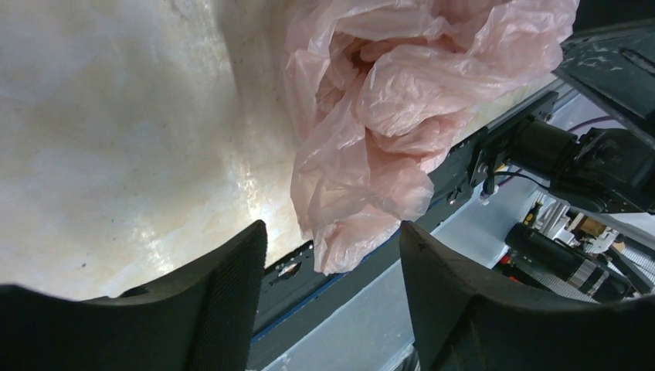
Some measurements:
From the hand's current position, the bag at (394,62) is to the right.
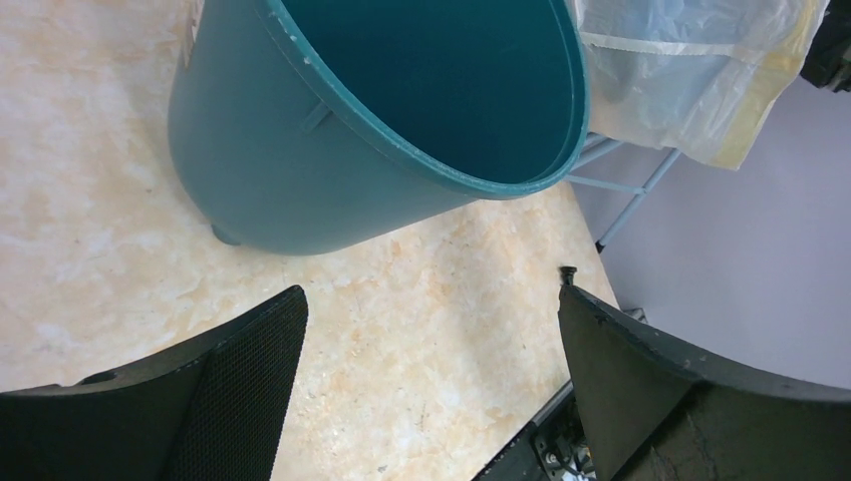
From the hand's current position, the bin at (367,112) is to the left.
